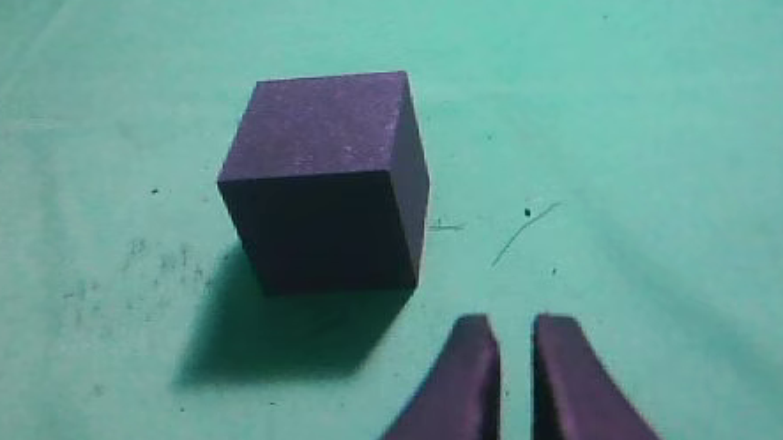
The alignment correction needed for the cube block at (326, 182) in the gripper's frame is 55 mm to the left and 58 mm down.
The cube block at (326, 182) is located 167 mm from the end effector's fingertips.
